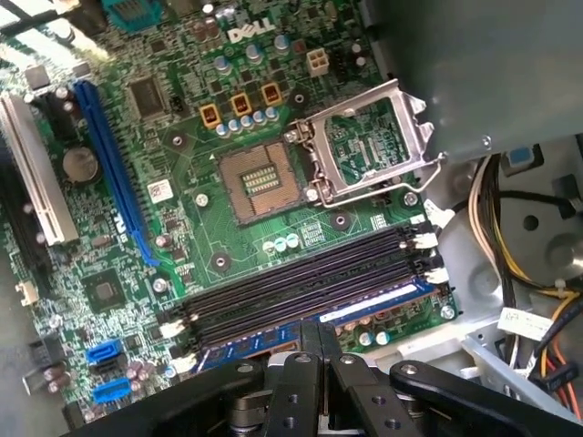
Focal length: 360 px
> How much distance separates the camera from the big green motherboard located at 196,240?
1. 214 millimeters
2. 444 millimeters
1. 214 millimeters
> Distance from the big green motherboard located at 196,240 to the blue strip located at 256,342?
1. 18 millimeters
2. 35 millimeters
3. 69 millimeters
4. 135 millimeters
3. 69 millimeters
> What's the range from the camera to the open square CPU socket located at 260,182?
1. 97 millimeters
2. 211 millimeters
2. 211 millimeters
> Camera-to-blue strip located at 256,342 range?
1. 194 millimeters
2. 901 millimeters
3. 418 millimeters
1. 194 millimeters
